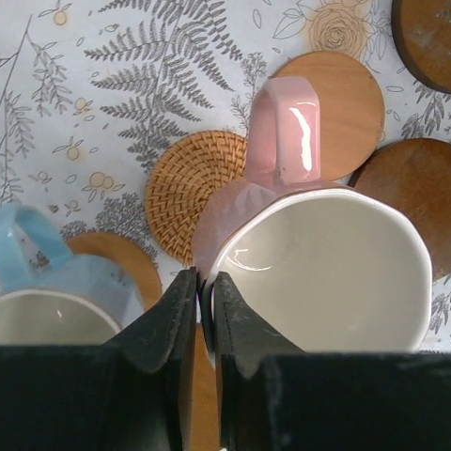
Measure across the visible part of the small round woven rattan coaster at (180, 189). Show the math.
Real size ≈ 9.0 cm
Edge pixels: (157, 241), (221, 130)
Size in pixels = √((221 - 157)² + (241 - 130)²) = 128 px
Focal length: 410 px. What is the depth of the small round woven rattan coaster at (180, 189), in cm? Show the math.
Distance = focal length × real size / size in pixels = 410 × 9.0 / 128 = 28.8 cm
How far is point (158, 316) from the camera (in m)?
0.10
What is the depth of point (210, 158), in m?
0.28
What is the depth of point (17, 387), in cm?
3.2
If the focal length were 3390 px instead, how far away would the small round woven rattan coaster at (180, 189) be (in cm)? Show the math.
Distance = focal length × real size / size in pixels = 3390 × 9.0 / 128 = 238.4 cm
